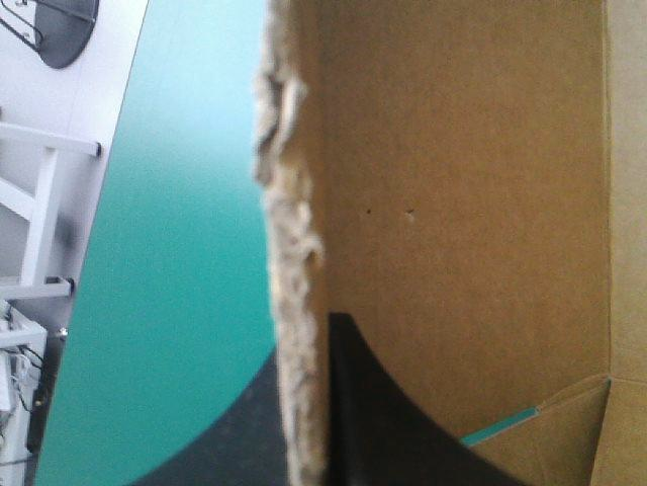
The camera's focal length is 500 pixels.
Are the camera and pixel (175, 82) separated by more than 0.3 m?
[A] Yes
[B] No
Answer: A
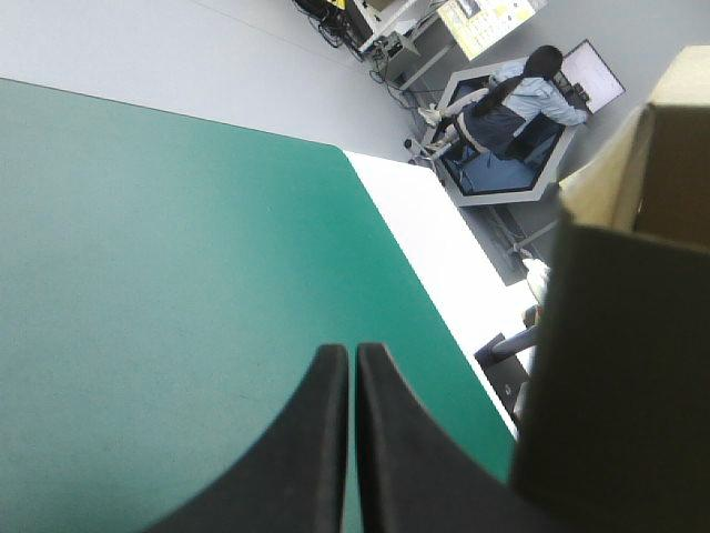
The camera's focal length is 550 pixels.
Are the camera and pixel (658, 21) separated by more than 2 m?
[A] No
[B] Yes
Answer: B
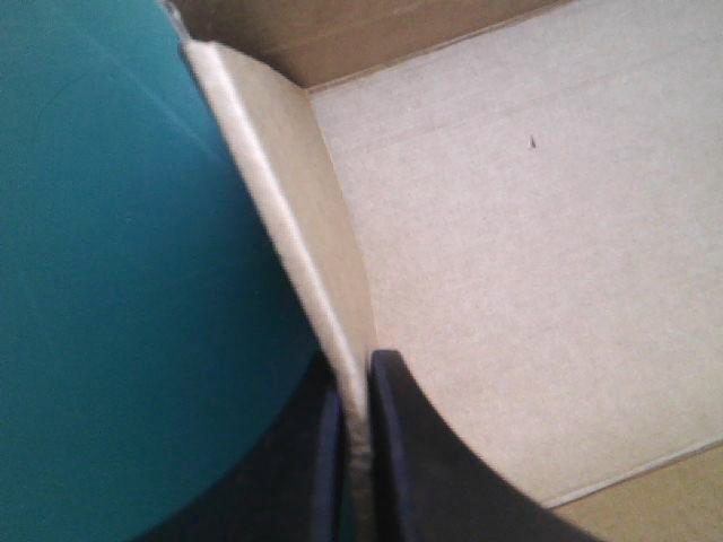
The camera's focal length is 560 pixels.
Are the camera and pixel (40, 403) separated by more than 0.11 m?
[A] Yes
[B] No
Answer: A
